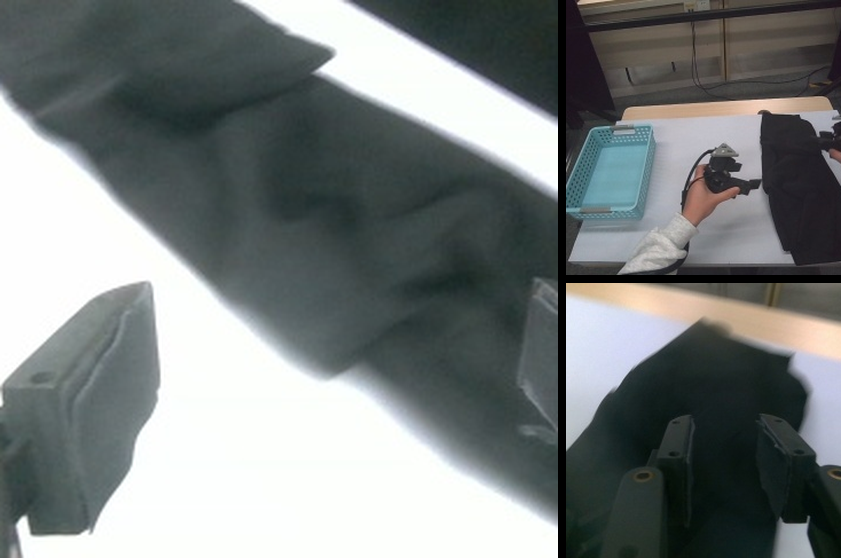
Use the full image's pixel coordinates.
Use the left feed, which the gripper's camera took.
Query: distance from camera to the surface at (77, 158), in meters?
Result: I'd say 0.246 m.
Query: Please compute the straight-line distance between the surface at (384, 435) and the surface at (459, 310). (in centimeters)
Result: Estimated: 8.0 cm.
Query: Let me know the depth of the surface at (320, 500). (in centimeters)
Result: That's 17.8 cm.
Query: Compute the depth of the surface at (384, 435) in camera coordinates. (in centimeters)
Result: Its depth is about 19.8 cm.
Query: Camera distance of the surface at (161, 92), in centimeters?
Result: Somewhere near 28.2 cm.
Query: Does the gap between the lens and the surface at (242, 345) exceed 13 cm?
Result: yes
